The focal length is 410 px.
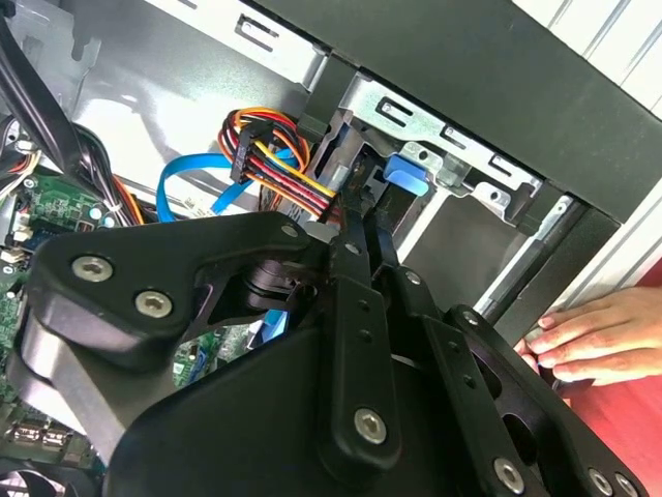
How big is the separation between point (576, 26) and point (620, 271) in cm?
25.7

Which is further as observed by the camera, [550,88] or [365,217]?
[365,217]

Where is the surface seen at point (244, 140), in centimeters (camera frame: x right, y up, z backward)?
(-3.0, 3.7, -14.6)

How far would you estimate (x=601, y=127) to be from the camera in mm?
138

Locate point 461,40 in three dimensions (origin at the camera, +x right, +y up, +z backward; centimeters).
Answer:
(3.9, 6.0, -11.8)

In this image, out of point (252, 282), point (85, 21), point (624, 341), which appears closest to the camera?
point (252, 282)

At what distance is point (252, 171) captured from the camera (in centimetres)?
15.4

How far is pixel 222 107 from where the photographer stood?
11.07 inches

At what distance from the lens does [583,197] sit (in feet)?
0.495

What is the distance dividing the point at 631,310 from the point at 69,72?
0.485 meters

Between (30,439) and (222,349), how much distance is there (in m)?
0.185

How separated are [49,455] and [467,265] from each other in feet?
1.251

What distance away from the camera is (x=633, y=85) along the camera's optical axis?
311 millimetres

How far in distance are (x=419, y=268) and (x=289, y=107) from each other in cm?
14.3

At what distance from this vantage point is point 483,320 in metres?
0.126

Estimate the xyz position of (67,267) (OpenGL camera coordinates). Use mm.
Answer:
(-45, -4, -70)

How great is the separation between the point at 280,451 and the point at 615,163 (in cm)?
15.1

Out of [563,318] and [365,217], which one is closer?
[365,217]

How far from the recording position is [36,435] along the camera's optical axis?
0.357 metres

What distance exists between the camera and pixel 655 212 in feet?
1.262

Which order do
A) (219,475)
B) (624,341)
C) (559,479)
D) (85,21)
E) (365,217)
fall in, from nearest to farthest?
(219,475)
(559,479)
(365,217)
(85,21)
(624,341)

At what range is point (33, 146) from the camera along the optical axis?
0.233 meters

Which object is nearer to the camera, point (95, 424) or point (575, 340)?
point (95, 424)
